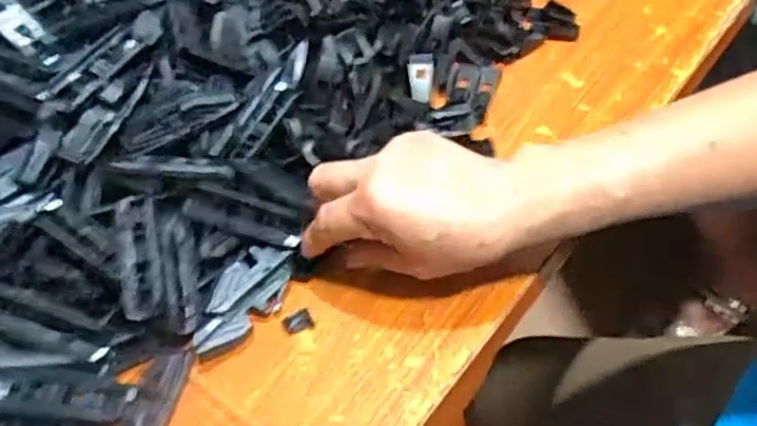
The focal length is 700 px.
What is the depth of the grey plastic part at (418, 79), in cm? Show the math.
Edge pixels: (422, 54), (422, 104)
Real size ~ 3.8 cm
Size in pixels = 104 - 54 = 50 px
Depth = focal length * real size / size in pixels = 700 * 3.8 / 50 = 53.2 cm
